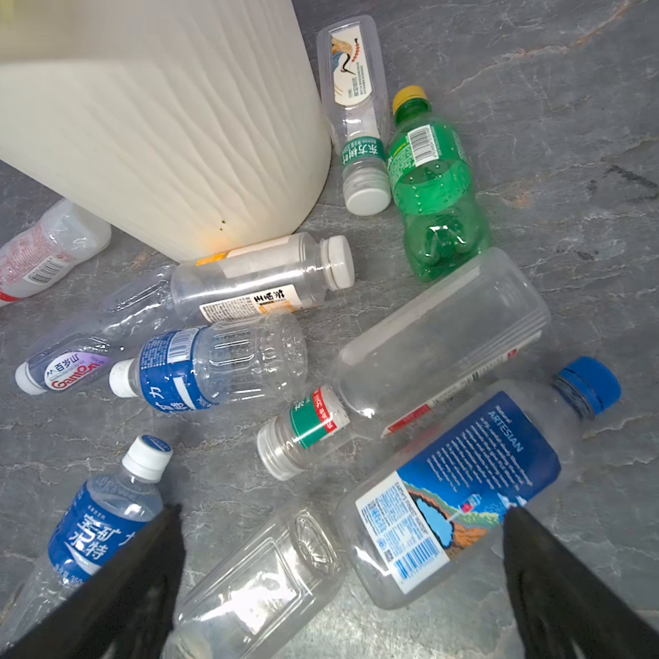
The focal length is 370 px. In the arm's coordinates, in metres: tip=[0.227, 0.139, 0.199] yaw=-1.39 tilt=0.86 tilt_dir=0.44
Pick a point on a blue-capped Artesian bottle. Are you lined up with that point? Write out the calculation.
Blue-capped Artesian bottle: pixel (465, 485)
Going straight down, the gripper lands at: (401, 493)
Gap right in the image ≈ 0.034 m
Gap up in the image ≈ 0.005 m
Image right, in the arm's axes = (cos(yaw), sin(yaw)) = (cos(-1.39), sin(-1.39)) = (0.180, -0.984)
Image up, in the arm's axes = (-sin(yaw), cos(yaw)) = (0.984, 0.180)
Move = gap right × image right + gap up × image up = 0.034 × (0.180, -0.984) + 0.005 × (0.984, 0.180) = (0.011, -0.033) m
New position = tip + move = (0.227, 0.139) + (0.011, -0.033) = (0.238, 0.106) m
Length of the move = √(0.011² + (-0.033)²) = 0.035 m
Lined up (within 0.02 m)? 0.035 ≥ 0.02, so no
